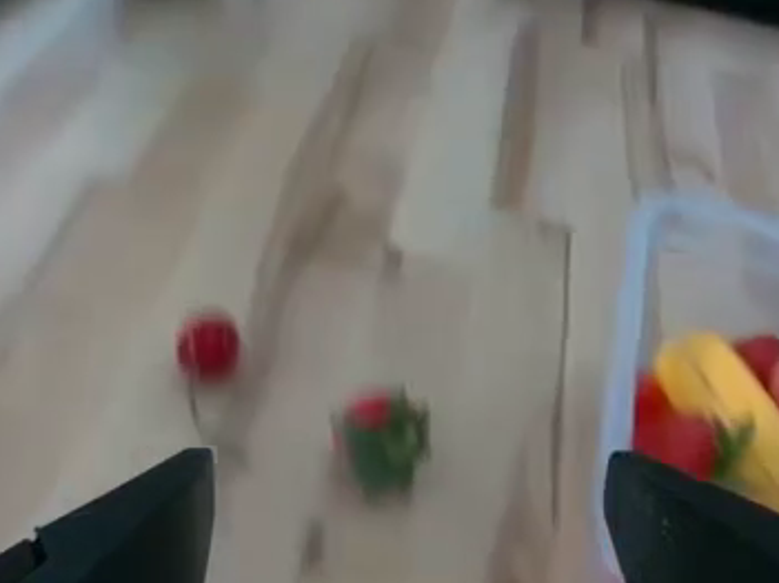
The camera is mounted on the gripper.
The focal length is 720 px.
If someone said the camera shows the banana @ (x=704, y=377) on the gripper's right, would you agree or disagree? agree
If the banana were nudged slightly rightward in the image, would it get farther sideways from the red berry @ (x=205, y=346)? yes
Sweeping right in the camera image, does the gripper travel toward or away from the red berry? away from
